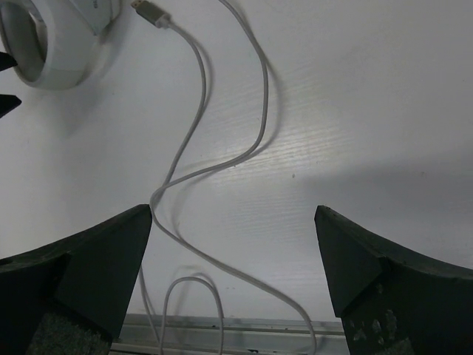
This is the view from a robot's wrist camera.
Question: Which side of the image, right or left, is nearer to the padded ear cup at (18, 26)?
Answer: Left.

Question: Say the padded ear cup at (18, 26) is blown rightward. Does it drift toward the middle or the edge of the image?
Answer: The middle.

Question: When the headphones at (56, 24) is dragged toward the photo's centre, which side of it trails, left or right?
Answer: Left.

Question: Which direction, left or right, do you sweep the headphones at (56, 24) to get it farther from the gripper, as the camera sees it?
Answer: Left.

